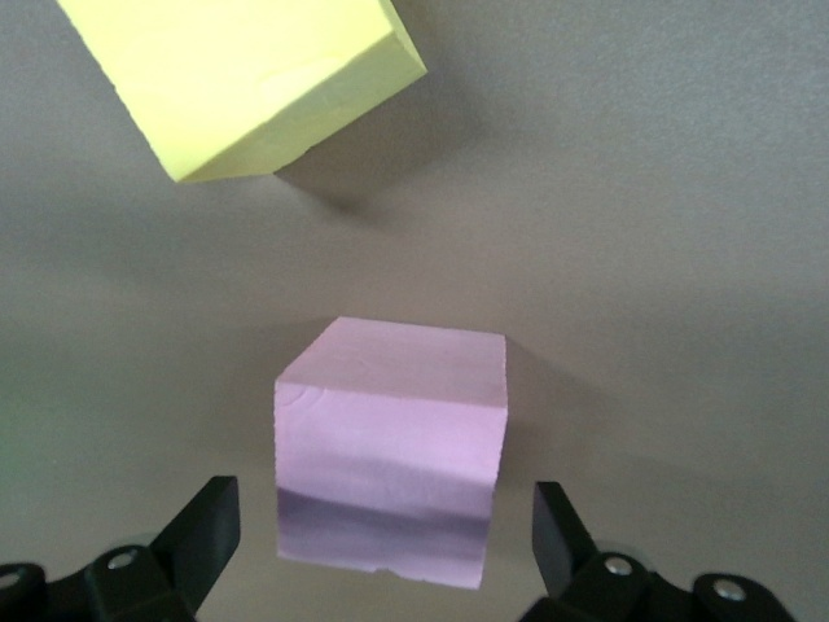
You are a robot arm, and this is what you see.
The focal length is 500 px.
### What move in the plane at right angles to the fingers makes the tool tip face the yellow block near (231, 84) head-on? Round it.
The offset is 1 inch left and 5 inches up.

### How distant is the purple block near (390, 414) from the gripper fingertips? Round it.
Approximately 2 inches.

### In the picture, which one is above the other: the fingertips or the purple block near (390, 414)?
In the picture, the purple block near (390, 414) is above the fingertips.

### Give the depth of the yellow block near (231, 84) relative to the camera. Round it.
4 inches from the camera.

